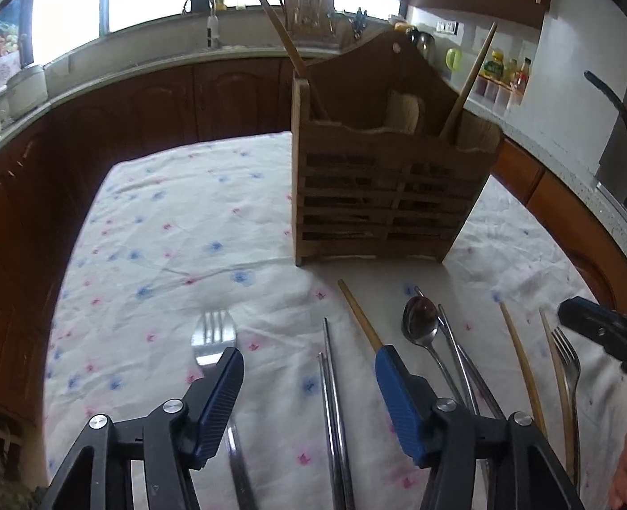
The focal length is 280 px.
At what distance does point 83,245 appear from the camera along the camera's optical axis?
0.866ft

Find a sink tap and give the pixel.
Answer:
(213, 24)

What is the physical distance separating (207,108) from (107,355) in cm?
111.4

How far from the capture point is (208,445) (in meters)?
0.07

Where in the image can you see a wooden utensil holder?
[389, 189]

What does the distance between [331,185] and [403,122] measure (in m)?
0.07

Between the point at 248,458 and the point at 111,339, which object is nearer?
the point at 248,458

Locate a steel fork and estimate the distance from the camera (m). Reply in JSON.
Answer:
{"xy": [213, 333], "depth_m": 0.198}

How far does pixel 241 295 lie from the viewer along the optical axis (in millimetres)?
227

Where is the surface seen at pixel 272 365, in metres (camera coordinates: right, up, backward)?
(-0.029, -0.078, -0.186)

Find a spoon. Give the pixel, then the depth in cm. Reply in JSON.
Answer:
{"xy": [419, 319], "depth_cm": 21.4}

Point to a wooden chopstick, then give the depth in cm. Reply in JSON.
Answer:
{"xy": [359, 316], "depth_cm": 21.6}

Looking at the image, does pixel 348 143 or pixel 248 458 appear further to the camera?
pixel 348 143

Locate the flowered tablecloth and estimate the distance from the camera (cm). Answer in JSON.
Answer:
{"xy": [181, 252], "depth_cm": 26.0}

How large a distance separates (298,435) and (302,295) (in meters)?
0.11

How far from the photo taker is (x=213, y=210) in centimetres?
30.7

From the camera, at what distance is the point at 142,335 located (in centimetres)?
19.3

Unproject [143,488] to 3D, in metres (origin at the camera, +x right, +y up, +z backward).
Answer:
(-0.112, -0.151, -0.110)

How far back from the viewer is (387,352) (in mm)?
107

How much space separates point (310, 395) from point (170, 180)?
0.34m

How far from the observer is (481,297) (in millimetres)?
241

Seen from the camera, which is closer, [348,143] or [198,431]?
[198,431]

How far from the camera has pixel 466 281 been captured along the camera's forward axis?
255 millimetres
